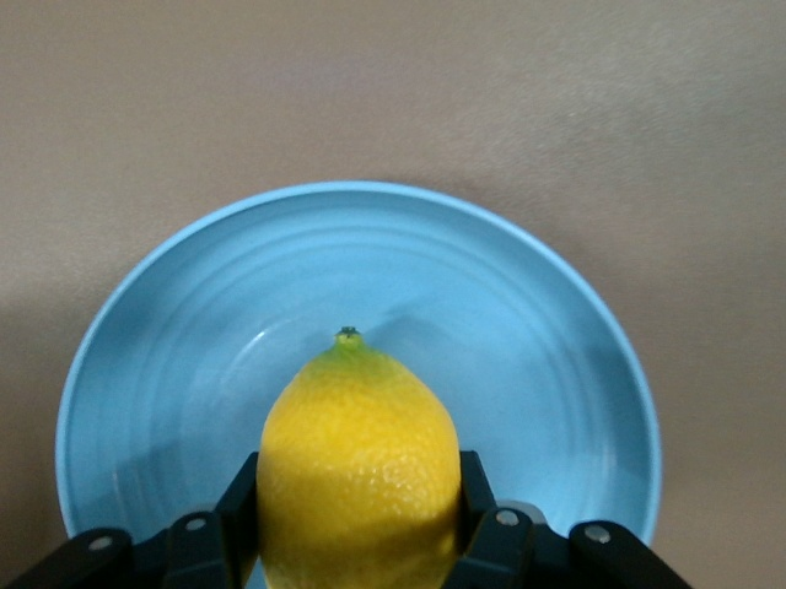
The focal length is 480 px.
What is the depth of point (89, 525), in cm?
15.8
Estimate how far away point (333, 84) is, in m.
0.157
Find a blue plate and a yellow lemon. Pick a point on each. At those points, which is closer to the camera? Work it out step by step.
Blue plate: at (367, 257), depth ≈ 15.7 cm
Yellow lemon: at (355, 454), depth ≈ 11.2 cm
Comparison: 11.2 < 15.7
Closer: yellow lemon
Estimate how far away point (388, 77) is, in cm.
15.6
